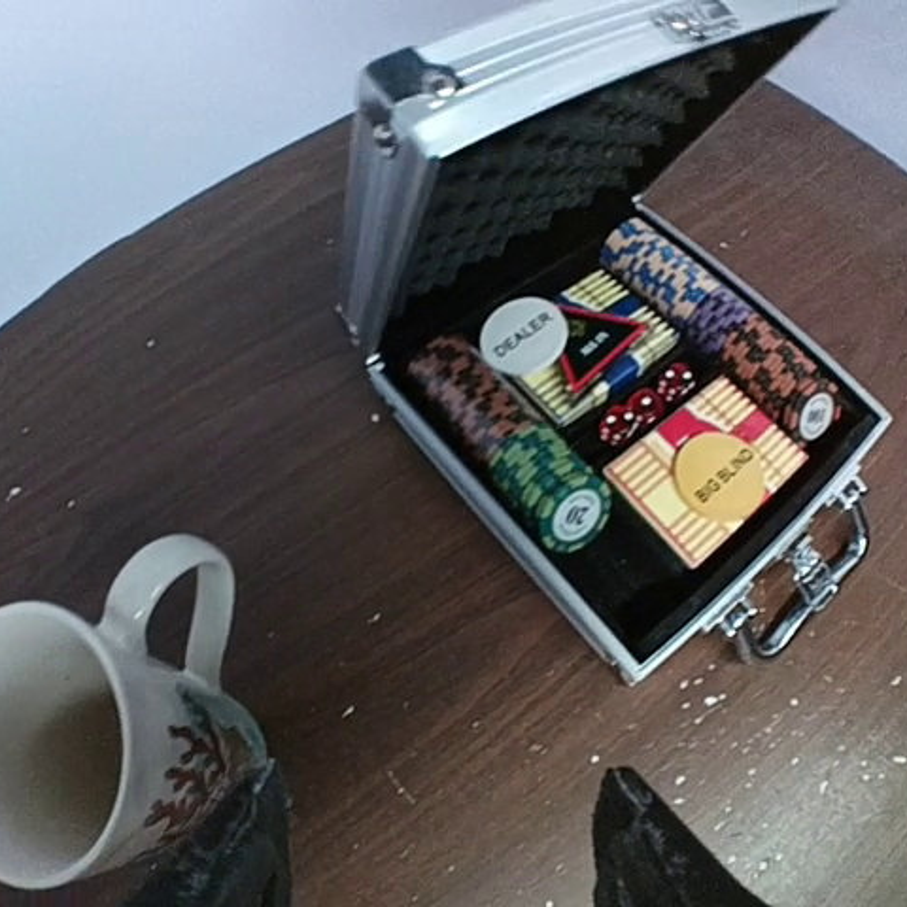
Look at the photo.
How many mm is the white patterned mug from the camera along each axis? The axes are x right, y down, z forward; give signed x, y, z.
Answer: (-162, 113, 211)
